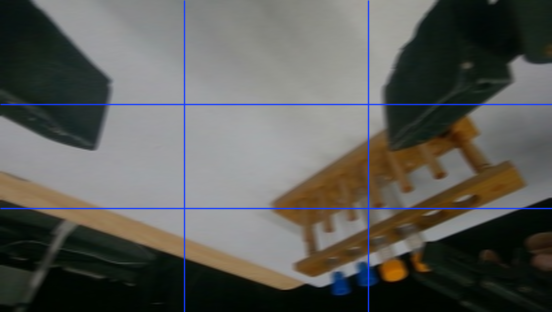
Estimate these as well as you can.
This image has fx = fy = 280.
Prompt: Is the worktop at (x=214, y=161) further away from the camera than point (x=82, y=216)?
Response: Nope

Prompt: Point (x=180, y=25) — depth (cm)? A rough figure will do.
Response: Roughly 21 cm

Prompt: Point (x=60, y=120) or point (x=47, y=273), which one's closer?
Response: Point (x=60, y=120)

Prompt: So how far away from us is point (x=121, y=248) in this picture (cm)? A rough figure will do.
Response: Roughly 166 cm

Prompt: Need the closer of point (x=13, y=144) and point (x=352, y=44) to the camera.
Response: Point (x=352, y=44)

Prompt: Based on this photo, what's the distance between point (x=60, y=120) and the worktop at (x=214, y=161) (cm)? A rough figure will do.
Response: Roughly 25 cm

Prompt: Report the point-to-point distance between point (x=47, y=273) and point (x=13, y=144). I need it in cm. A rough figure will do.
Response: Roughly 196 cm

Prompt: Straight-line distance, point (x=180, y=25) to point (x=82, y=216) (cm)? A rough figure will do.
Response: Roughly 35 cm

